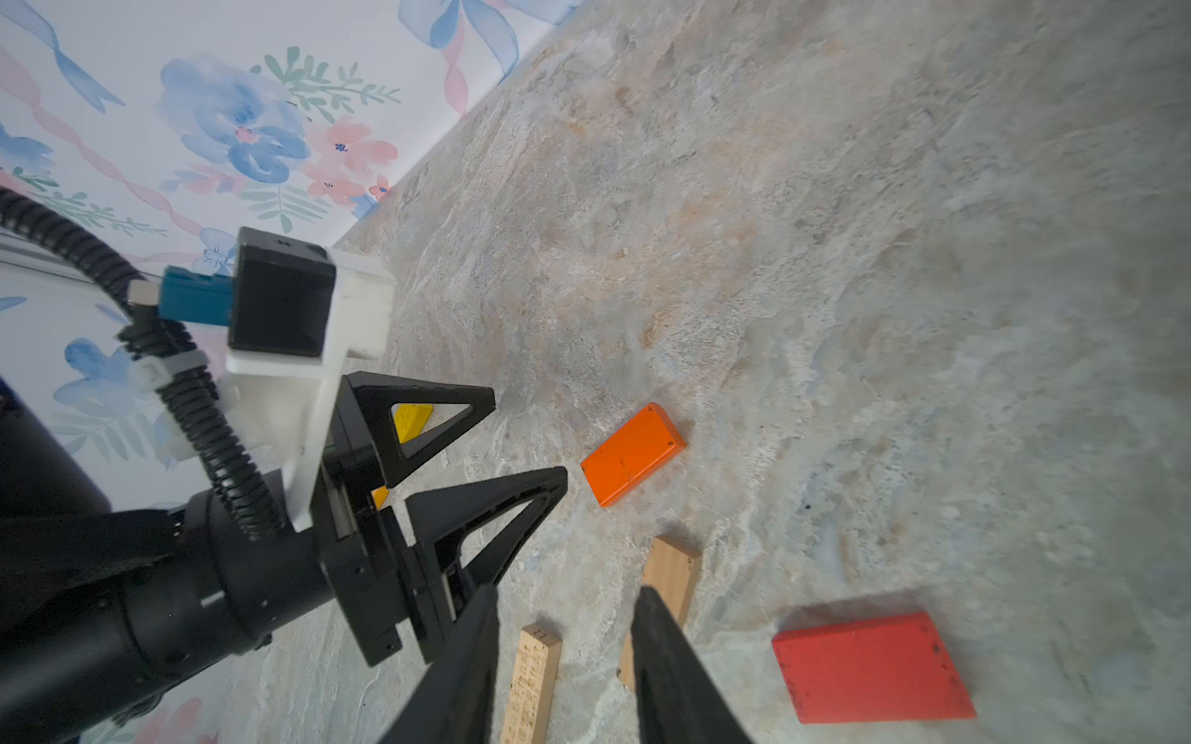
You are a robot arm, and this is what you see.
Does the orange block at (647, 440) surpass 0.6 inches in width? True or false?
true
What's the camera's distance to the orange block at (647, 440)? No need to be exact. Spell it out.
nine inches
